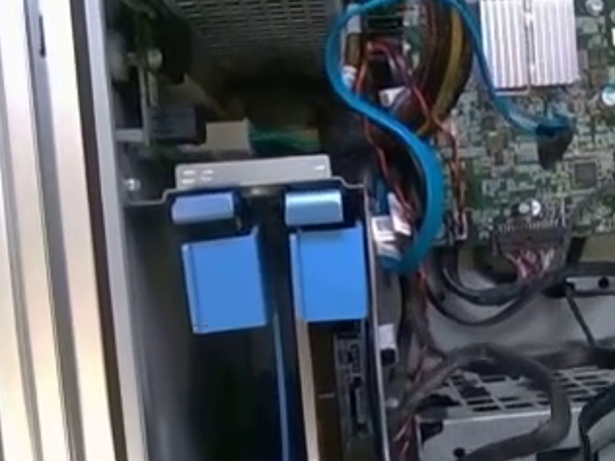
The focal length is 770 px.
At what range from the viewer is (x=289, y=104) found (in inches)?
14.05

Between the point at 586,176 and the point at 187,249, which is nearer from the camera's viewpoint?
the point at 187,249

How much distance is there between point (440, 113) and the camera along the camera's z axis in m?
0.306

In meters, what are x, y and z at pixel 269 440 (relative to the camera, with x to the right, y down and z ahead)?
(-0.017, 0.094, 0.344)

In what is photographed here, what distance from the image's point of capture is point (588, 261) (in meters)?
0.353

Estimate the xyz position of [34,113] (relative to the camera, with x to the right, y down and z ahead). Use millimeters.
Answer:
(-128, -55, 384)

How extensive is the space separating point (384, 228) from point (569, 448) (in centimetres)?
10.9

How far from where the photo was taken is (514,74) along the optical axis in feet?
1.156

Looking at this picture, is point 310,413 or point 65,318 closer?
point 310,413

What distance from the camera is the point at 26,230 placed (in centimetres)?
38.3

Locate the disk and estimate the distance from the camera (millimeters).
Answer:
[329,265], 222 millimeters

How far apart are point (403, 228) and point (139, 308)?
11.4cm

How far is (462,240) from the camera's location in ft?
1.172

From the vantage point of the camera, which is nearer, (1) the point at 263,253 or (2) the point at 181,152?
(1) the point at 263,253

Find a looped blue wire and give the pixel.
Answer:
(429,172)

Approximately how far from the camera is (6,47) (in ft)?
1.263

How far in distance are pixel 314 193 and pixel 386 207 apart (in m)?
0.088

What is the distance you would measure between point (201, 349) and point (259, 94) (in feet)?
0.394

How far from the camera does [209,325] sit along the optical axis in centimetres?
22.5
